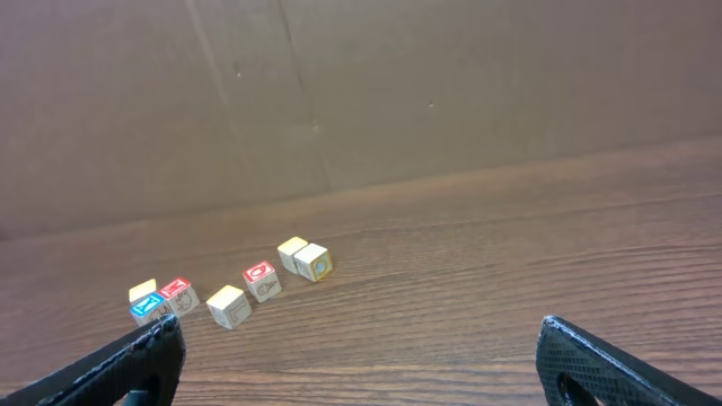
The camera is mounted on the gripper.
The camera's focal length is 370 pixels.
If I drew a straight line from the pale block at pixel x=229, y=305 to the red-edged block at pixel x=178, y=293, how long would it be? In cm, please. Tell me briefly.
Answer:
Around 8.3cm, point to point.
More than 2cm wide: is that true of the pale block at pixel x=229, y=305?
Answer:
Yes.
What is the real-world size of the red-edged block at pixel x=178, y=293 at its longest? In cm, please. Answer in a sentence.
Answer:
I'd say 4.0cm.
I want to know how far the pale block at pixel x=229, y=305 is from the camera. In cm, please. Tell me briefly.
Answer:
37.7cm or so.
